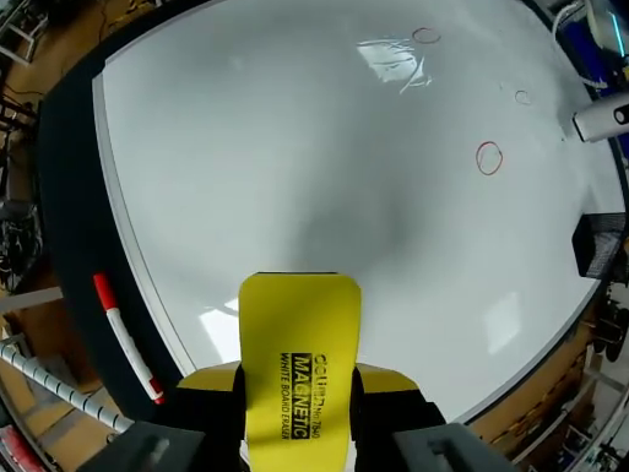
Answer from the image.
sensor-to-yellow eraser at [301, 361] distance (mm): 87
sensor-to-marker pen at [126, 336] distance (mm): 185
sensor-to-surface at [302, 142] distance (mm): 202
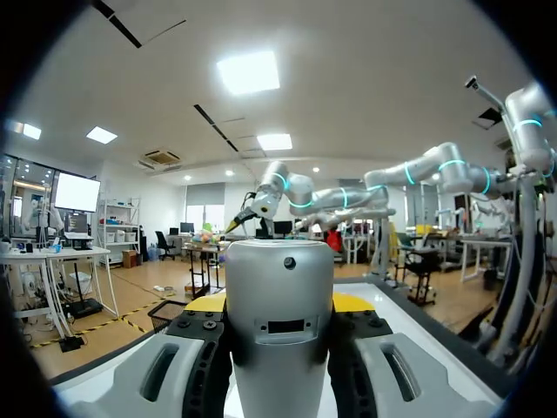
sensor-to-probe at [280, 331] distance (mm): 69
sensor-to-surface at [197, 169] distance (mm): 4262
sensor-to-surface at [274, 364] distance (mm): 64
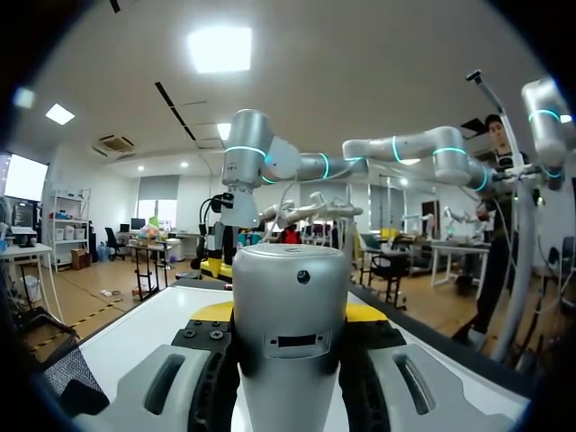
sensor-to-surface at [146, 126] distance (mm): 2187
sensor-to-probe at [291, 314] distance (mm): 65
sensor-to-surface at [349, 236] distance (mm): 2214
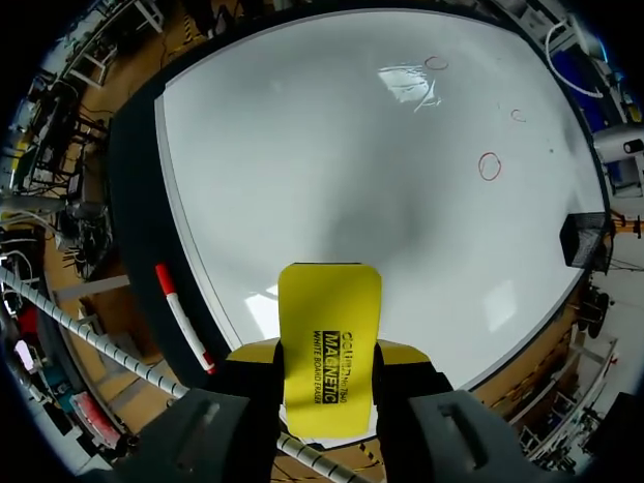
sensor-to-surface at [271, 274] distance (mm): 202
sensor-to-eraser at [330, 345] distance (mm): 88
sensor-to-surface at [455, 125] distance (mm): 194
